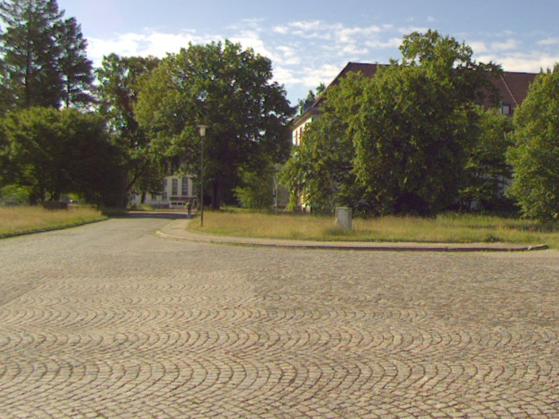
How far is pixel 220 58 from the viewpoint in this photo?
69.8 m

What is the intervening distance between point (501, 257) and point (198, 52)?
2209 inches

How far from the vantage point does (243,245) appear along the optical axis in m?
21.7

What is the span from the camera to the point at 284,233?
2659 centimetres

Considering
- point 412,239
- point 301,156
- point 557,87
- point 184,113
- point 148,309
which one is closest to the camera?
point 148,309

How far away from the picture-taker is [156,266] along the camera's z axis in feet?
47.4

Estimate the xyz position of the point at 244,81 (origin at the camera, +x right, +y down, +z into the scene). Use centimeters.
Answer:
(-365, -1318, 7103)

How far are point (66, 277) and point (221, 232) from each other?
1637cm

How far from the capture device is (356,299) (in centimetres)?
988

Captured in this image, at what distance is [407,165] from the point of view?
38537 mm

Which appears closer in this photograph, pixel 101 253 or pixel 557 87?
pixel 101 253

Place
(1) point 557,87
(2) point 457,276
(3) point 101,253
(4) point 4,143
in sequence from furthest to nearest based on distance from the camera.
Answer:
(4) point 4,143
(1) point 557,87
(3) point 101,253
(2) point 457,276

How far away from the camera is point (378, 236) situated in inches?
969

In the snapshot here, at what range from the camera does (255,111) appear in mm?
71813

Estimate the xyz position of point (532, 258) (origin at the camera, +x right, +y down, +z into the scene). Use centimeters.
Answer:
(674, 127, 1721)

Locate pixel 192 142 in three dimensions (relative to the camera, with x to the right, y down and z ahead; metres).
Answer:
(-8.54, -6.46, 66.96)

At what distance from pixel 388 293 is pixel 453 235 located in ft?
47.2

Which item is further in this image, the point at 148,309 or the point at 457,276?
the point at 457,276

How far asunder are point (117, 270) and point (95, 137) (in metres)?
61.4

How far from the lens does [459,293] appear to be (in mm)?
10554

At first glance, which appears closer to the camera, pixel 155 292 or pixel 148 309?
pixel 148 309

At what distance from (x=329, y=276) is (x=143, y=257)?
5842mm

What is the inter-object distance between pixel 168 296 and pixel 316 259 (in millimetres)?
6452
